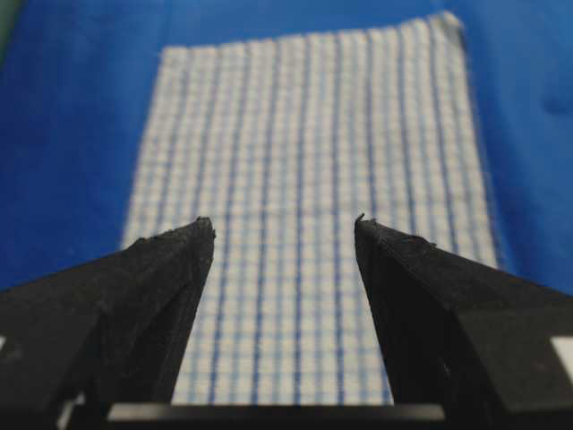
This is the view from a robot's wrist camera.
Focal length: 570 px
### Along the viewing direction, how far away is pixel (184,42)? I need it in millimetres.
550 millimetres

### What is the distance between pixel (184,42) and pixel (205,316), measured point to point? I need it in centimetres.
29.0 centimetres

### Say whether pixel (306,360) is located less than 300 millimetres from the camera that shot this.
nope

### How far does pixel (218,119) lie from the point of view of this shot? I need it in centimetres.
48.8 centimetres

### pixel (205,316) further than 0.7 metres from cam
nope

